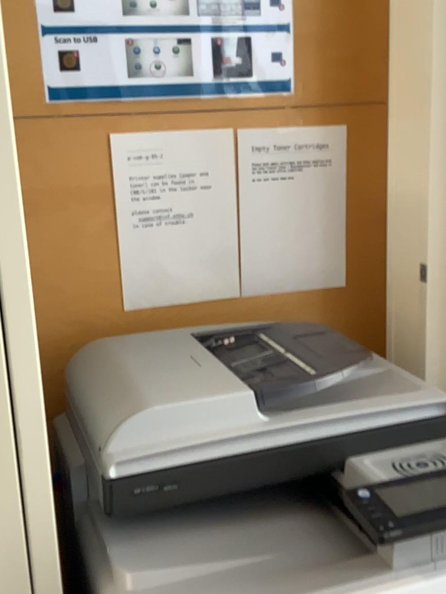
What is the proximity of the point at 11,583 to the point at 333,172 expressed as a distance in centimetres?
89

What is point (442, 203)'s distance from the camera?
128 centimetres

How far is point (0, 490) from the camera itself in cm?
88

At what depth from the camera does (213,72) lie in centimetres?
137

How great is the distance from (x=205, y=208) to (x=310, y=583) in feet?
2.29

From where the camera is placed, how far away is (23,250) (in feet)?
2.80

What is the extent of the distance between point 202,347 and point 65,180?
0.37 m

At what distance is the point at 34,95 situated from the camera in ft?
4.25

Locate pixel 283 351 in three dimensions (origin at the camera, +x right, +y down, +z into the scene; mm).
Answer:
(86, 78, 1171)

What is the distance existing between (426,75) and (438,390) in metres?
0.50

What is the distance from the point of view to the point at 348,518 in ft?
3.49

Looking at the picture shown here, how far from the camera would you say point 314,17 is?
1.41 metres

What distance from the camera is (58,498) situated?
3.67 ft

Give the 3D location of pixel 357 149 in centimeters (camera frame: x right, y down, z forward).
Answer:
(24, -26, 145)

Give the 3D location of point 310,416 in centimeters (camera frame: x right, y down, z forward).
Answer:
(11, 15, 105)

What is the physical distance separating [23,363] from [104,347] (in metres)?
0.34

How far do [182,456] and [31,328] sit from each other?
0.25 m

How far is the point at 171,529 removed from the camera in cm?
105
